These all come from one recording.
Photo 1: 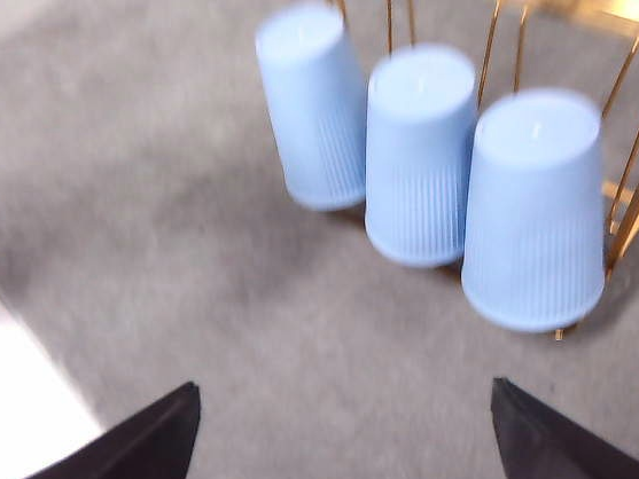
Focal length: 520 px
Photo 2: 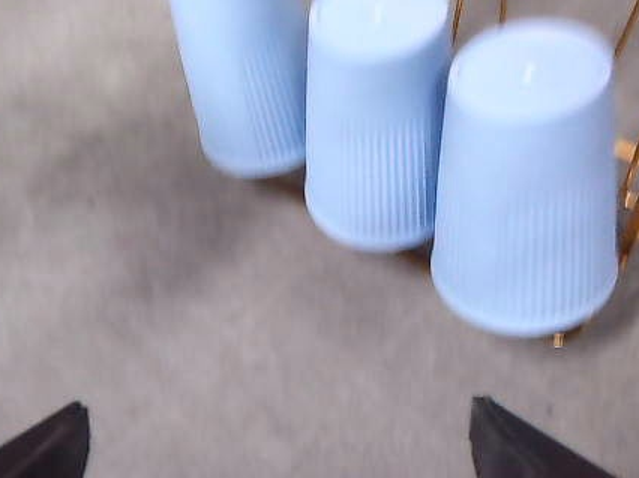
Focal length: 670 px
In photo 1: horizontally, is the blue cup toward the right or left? Right
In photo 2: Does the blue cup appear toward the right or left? Right
